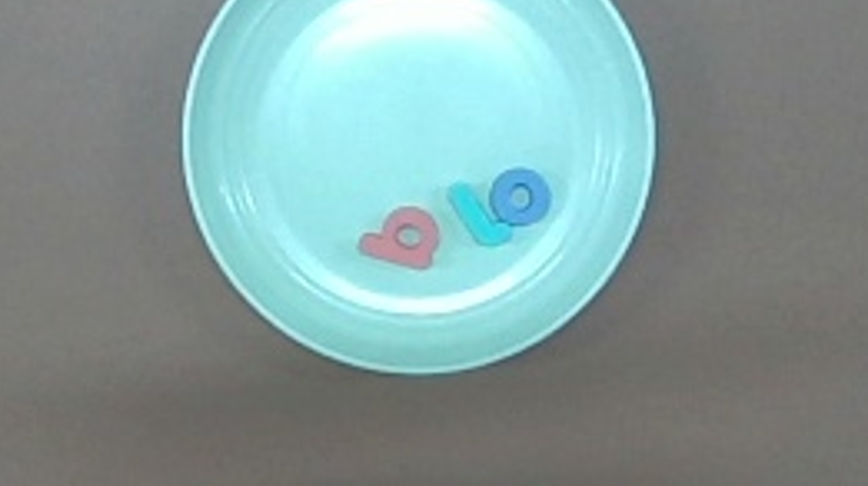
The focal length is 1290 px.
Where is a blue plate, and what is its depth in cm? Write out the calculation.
Pixel: (414, 114)
Opposite edges: (184, 138), (653, 138)
Span in the image = 653 - 184 = 469 px
True span ≈ 19.6 cm
Distance from the camera = focal length · true span / span in the image = 1290 · 19.6 / 469 = 53.9 cm
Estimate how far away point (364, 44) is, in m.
0.56
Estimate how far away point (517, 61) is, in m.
0.55
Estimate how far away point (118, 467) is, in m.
0.59
